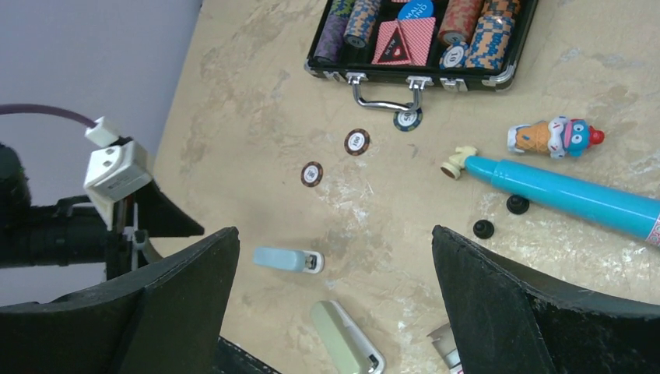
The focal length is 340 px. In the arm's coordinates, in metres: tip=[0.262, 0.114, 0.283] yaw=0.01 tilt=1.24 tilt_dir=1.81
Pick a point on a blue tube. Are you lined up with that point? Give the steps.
Blue tube: pixel (622, 210)
Going straight down, the gripper lands at: (472, 290)
Offset right in the image ≈ 0.136 m
Offset up in the image ≈ 0.056 m
Image right, in the arm's axes = (cos(yaw), sin(yaw)) = (cos(0.01), sin(0.01)) = (1.000, 0.010)
Image up, in the arm's axes = (-sin(yaw), cos(yaw)) = (-0.010, 1.000)
Move = offset right × image right + offset up × image up = 0.136 × (1.000, 0.010) + 0.056 × (-0.010, 1.000) = (0.135, 0.057) m
New position = tip + move = (0.262, 0.114) + (0.135, 0.057) = (0.397, 0.171) m
Length of the move = √(0.135² + 0.057²) = 0.147 m
Lined up (within 0.02 m)? 0.147 ≥ 0.02, so no
